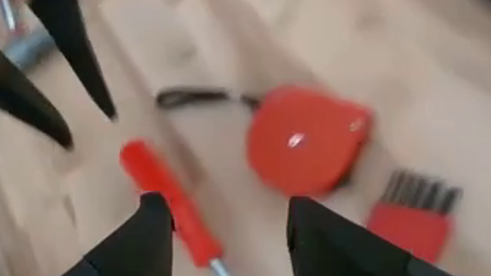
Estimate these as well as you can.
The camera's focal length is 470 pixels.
Question: If the tape measure near <311, 126> and the screwdriver near <150, 172> swapped places, would the tape measure near <311, 126> end up farther right in the picture?
Answer: no

Question: Which side edge of the image is the screwdriver near <150, 172> not nearer to than the tape measure near <311, 126>, left or right?
Answer: right

